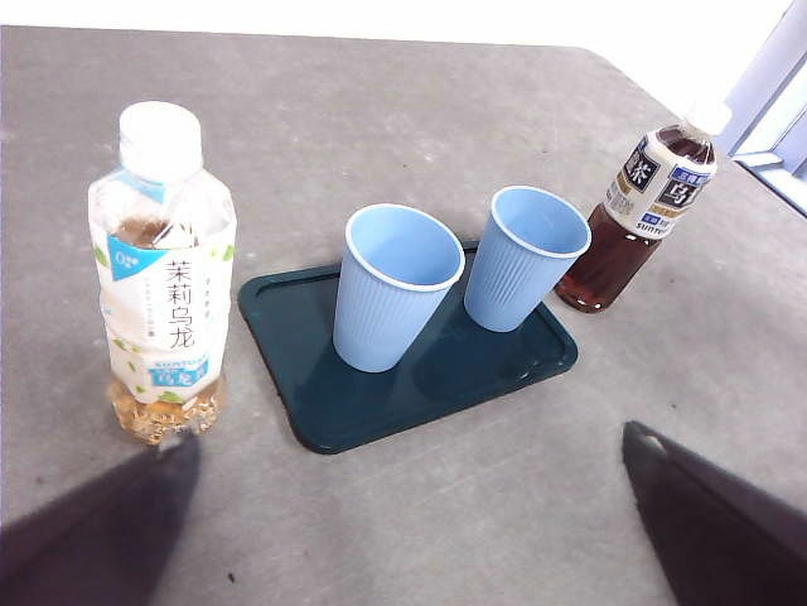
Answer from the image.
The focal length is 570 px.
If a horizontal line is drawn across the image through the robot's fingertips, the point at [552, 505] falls below it.
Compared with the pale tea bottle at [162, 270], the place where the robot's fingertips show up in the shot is lower.
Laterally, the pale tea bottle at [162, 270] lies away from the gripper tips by 111mm left.
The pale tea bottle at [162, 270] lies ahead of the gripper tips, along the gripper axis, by 136mm.
